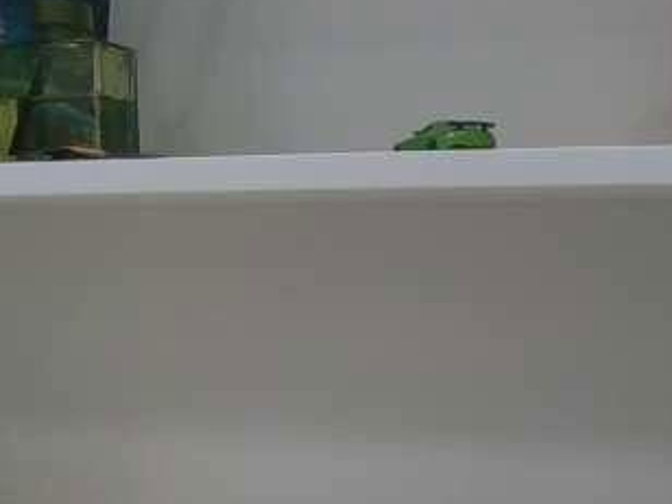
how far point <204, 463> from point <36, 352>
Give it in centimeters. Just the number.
18.1
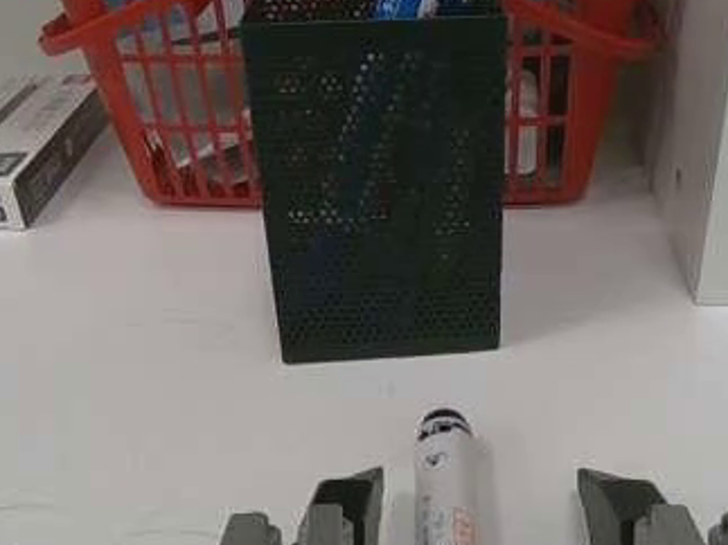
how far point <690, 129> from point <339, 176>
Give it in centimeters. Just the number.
14.0
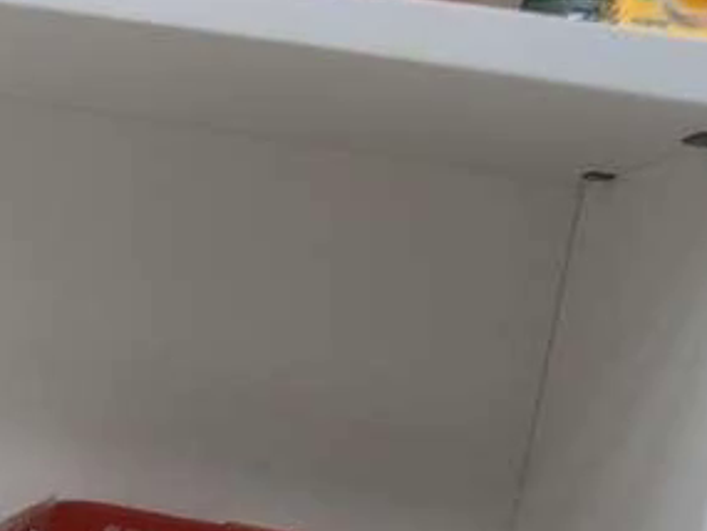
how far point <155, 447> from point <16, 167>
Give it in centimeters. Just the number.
17.2
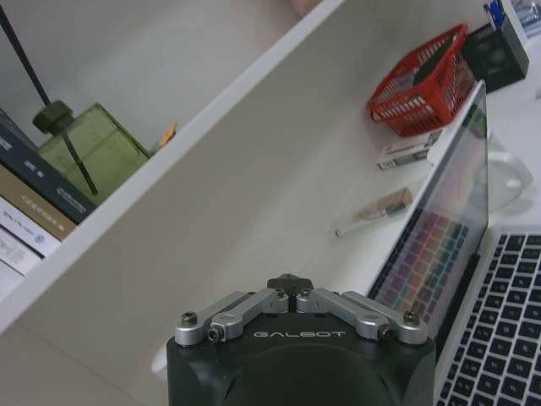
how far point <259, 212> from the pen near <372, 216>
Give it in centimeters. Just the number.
20.7
